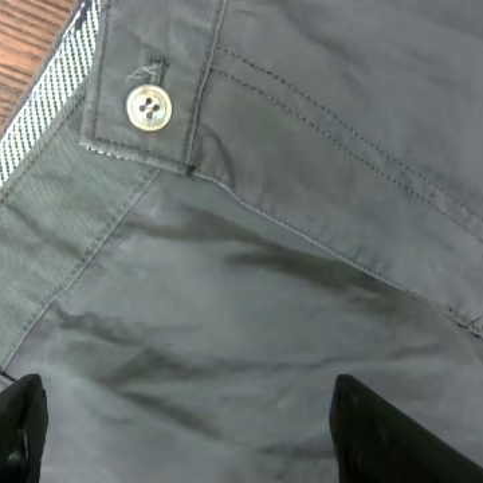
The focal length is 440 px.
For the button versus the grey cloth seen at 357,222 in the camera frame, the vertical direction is up.
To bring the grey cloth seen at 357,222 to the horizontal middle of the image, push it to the left.
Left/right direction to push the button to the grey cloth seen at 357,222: right.
